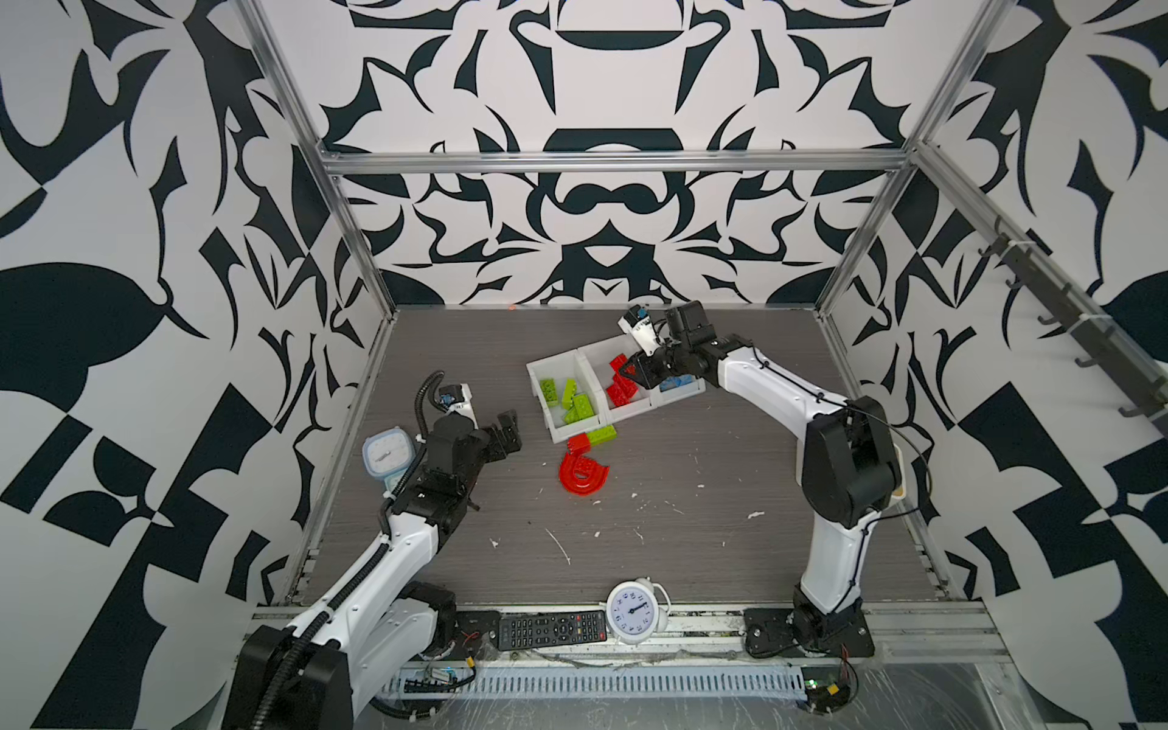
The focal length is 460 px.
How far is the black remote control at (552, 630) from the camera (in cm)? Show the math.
Real size ≈ 18.1 cm
Edge pixels: (496, 632), (608, 627)
Size in pixels = √((608 − 496)² + (632 − 627)²) = 112 px
Depth = focal length × real size / size in pixels = 460 × 18.1 / 112 = 74.3 cm
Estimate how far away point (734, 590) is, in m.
0.809
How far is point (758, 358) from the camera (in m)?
0.657
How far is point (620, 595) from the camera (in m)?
0.768
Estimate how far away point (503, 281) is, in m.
1.221
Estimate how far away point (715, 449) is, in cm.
98.0
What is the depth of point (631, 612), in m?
0.756
